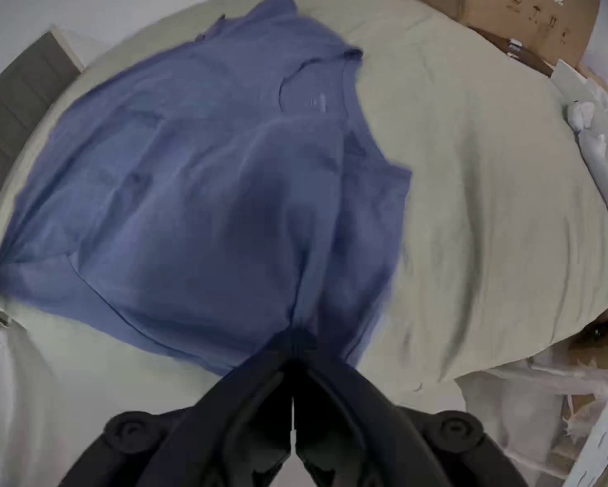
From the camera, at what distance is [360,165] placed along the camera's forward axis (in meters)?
0.15

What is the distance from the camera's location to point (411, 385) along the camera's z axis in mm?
109

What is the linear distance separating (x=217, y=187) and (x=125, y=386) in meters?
0.16

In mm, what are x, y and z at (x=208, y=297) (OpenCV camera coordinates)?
(-56, 32, 129)

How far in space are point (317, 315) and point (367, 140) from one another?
13.0cm

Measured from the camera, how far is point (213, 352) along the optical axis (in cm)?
12.0

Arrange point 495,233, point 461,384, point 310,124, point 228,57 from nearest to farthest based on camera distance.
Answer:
point 461,384 < point 495,233 < point 310,124 < point 228,57

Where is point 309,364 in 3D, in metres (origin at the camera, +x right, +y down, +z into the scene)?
(0.002, 0.044, 0.078)

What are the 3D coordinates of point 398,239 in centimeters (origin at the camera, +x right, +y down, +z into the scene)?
(5.7, -0.2, 13.4)

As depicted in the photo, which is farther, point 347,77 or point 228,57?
point 228,57

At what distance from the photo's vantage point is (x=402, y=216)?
140 mm

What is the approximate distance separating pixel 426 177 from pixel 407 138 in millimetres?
39

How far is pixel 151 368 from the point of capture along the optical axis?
12.0cm

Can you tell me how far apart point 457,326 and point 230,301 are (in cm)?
13.5

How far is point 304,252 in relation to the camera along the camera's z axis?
135 mm

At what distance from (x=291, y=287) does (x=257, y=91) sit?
19.2cm

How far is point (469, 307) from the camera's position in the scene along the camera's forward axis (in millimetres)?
118

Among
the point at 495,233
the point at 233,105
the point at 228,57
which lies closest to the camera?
the point at 495,233

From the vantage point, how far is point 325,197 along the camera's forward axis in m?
0.14

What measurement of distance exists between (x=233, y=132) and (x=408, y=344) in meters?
0.20

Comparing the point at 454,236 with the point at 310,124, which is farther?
the point at 310,124

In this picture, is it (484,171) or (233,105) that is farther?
(233,105)

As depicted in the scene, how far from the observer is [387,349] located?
117 millimetres
